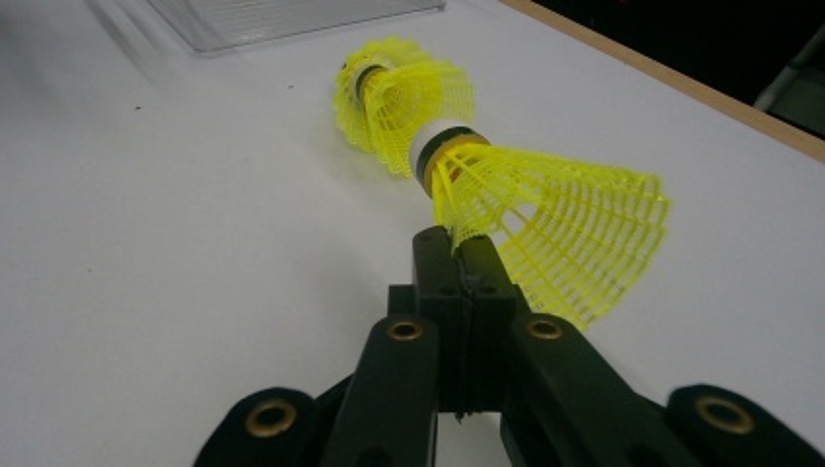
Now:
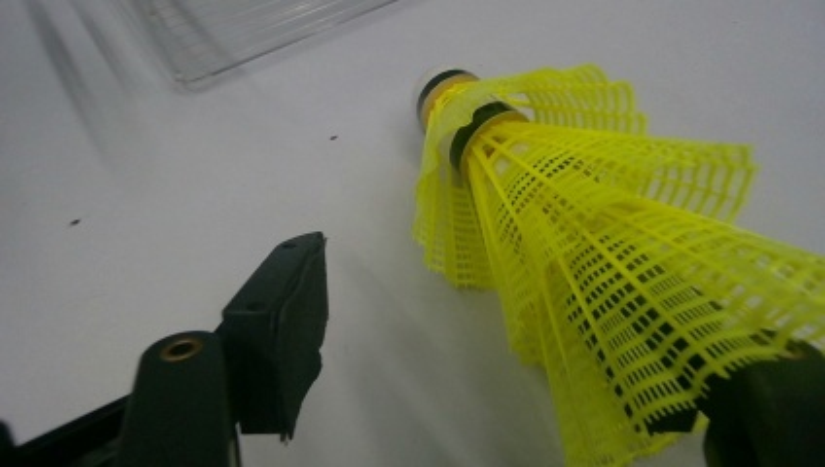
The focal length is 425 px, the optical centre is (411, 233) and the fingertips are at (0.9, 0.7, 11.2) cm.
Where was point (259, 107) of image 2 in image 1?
[247, 70]
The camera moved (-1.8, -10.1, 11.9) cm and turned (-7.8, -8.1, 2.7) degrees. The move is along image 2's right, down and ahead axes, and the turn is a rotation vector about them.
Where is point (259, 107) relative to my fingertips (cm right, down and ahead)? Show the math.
In image 1: (247, 70)
Lens distortion: small
Corrected for the turn = (247, 70) rotated by (7.8, 8.1, -2.7) degrees = (296, 16)
Parallax in y = 16 − 107 = -91 px
Pixels from centre = 16 − 233 = -217 px
Depth = (focal length × move down − pixels from centre × move ahead) / parallax = (425 × (-10.1) − (-217) × 11.9) / (-91) = (-4292.5 − (-2582.3)) / (-91) = -1710.2 / (-91) = 18.8 cm
Right of the camera = (x − centre x) × depth / focal length = (259 − 411) × 18.8 / 425 = -6.7 cm
Down from the camera = (y − centre y) × depth / focal length = (107 − 233) × 18.8 / 425 = -5.6 cm
Offset = (right, down, depth) − fingertips = (-6.7, -5.6, 18.8) − (0.9, 0.7, 11.2) = (-7.6, -6.3, 7.6) cm
Would the fingertips close on that exact spot? no
